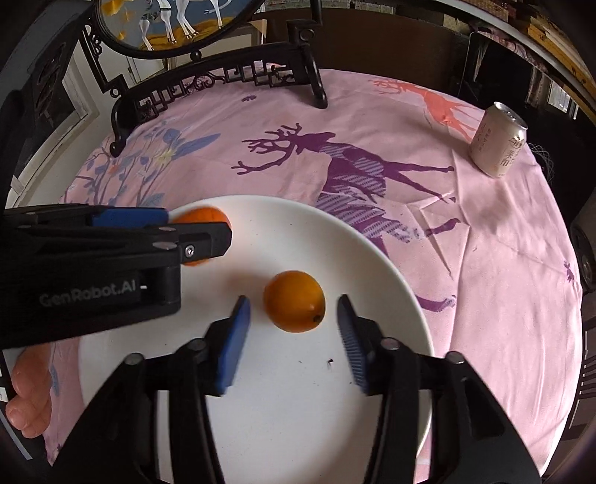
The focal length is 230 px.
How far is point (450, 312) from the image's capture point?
137 mm

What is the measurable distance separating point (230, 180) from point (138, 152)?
220 millimetres

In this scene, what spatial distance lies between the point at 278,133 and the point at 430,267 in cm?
21.9

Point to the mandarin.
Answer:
(203, 217)

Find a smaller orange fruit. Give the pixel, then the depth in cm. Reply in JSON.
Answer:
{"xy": [295, 301], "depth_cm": 11.2}

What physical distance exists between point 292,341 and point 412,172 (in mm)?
195

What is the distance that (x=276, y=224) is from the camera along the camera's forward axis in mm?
160

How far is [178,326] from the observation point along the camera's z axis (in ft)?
0.48

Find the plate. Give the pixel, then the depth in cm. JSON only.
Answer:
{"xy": [283, 410], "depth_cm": 11.6}

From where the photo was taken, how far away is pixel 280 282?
119mm

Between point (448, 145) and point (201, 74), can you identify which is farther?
point (201, 74)

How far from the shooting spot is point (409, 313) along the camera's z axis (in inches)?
4.54

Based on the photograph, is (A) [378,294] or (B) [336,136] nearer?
(A) [378,294]

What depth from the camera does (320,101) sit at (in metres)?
0.28

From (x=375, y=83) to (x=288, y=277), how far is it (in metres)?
0.41

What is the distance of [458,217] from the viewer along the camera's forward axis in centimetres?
17.3

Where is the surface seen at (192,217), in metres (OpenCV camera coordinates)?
(-0.075, -0.019, 0.154)

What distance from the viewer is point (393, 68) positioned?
2.120 ft

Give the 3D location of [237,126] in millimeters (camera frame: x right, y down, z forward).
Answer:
(-77, -157, 272)

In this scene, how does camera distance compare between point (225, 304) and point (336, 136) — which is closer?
point (225, 304)
